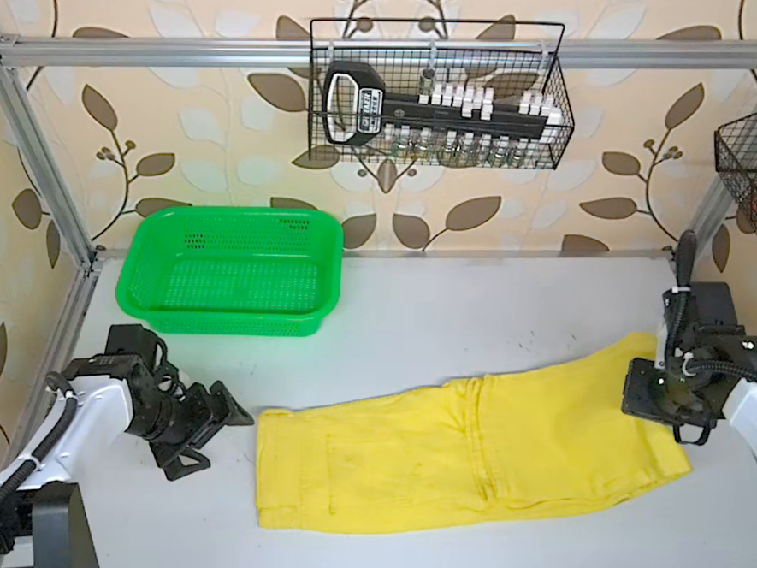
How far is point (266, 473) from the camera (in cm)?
93.1
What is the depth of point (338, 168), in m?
1.11
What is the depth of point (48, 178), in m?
1.11
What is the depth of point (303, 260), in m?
1.22
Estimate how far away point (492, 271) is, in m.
1.21
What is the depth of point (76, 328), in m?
1.14
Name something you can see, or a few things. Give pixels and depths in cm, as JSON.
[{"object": "green plastic basket", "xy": [191, 269], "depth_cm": 120.5}]
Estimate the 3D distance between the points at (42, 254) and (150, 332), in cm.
50.7
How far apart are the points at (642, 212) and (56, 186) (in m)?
1.08
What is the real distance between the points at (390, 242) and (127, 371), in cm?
71.1
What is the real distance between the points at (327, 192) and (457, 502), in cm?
58.4
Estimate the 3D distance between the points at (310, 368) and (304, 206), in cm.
31.7
